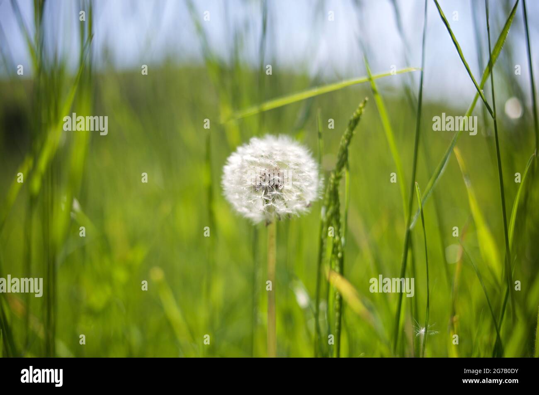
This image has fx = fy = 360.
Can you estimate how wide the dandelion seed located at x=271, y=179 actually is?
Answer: 0.046 m
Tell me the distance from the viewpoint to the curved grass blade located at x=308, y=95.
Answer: 0.154 m
